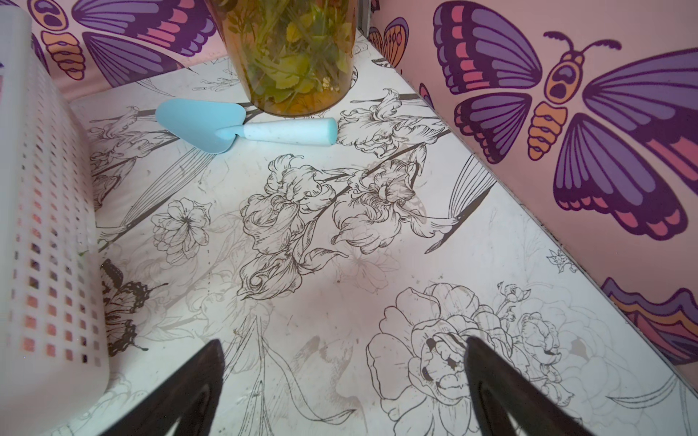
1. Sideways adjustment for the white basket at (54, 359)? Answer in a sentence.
Compared with the fingertips, the white basket at (54, 359) sits off to the side by 0.149 m left.
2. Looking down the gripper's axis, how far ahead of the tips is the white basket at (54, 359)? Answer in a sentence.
Counting only the direction the gripper points, the white basket at (54, 359) is ahead of the jaw tips by 0.018 m.
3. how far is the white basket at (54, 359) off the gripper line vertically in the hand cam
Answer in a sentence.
For the arm to point straight at the white basket at (54, 359), its up/down shift in the gripper's own frame is 0.031 m down.
